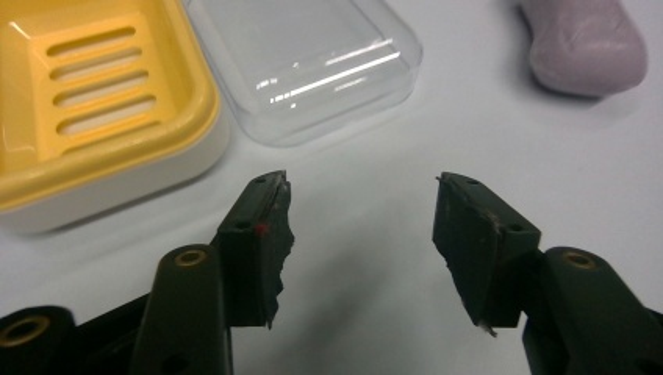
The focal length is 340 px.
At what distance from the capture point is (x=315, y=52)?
18.6 cm

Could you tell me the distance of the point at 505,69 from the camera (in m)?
0.186

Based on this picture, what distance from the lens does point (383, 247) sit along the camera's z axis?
0.446 feet

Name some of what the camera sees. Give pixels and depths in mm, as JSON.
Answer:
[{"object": "soap", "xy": [587, 52], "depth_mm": 153}, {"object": "lid", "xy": [304, 64], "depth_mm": 181}, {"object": "dish", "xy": [96, 102], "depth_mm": 156}]

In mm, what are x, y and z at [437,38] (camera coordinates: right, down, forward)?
(61, -87, 196)

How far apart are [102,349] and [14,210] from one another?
0.084 metres

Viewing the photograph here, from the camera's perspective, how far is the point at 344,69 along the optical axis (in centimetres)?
18.1

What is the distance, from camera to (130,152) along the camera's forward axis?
0.114 meters

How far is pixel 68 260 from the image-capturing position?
0.129 metres

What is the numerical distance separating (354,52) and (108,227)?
146mm

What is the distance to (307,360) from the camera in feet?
0.382

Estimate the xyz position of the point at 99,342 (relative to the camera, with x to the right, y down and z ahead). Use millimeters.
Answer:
(-43, 29, 62)

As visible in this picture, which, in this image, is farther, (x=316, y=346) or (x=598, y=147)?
(x=598, y=147)

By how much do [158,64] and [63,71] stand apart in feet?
0.147

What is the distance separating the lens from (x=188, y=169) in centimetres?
13.4

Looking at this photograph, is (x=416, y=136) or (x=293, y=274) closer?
(x=293, y=274)

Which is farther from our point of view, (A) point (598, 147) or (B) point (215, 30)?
(B) point (215, 30)

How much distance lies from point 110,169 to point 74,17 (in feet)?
0.378
